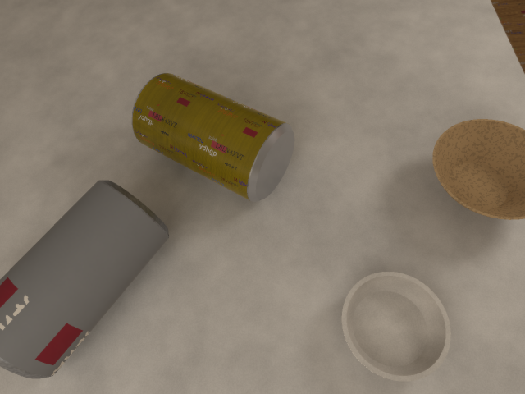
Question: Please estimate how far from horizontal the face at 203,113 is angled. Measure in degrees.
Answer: 7

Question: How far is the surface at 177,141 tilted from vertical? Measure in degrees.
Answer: 34

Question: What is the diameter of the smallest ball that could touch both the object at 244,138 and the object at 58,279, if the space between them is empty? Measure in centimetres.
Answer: 4.7

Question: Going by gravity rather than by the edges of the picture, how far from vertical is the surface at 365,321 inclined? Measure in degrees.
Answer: 90

